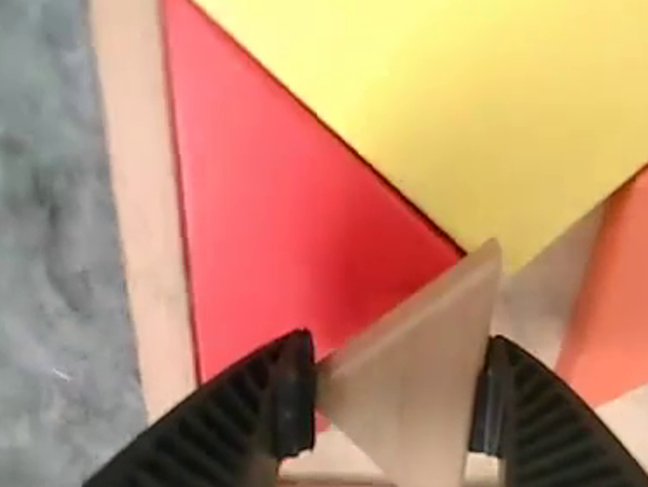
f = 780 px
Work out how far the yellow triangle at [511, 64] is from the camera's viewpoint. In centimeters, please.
About 11.1 cm

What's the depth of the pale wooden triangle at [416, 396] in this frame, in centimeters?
About 11.2 cm

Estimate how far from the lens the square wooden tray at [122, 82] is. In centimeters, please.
About 11.8 cm

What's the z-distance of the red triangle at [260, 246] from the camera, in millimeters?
About 129 mm

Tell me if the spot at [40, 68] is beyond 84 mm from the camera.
Yes

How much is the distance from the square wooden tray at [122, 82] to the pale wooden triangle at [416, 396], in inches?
About 2.5 in

